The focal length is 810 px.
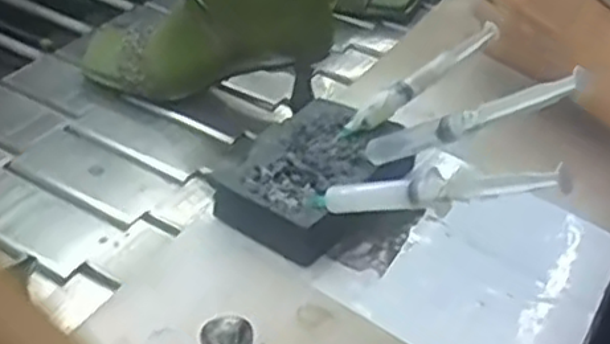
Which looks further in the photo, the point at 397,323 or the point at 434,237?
the point at 434,237

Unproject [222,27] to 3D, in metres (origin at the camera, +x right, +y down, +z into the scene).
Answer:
(-0.070, -0.123, 0.696)

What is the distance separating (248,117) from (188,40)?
0.091 metres

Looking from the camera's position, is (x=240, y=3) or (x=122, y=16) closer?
(x=240, y=3)

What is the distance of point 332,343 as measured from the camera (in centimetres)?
46.4

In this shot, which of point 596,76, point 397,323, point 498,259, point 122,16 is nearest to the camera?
point 397,323

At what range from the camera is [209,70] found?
0.716 m

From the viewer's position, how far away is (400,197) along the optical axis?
458 mm

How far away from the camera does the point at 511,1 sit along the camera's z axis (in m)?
0.626

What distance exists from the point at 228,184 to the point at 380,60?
1.129 ft

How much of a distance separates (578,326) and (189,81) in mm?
396

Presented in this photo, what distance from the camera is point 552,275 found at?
51.5 cm

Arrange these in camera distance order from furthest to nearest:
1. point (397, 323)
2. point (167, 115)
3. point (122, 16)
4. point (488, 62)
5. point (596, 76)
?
point (122, 16)
point (167, 115)
point (488, 62)
point (596, 76)
point (397, 323)

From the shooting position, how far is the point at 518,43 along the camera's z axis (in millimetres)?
621

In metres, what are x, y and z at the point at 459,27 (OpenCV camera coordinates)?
(0.157, -0.147, 0.817)

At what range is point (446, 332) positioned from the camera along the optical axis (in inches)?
18.56

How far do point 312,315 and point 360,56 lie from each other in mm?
395

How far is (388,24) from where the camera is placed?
0.871m

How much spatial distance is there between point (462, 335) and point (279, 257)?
0.121 meters

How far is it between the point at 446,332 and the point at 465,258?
0.219 feet

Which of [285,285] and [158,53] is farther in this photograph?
[158,53]

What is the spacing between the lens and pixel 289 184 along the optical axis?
1.711 ft

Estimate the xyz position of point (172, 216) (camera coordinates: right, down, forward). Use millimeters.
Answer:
(-99, 33, 618)
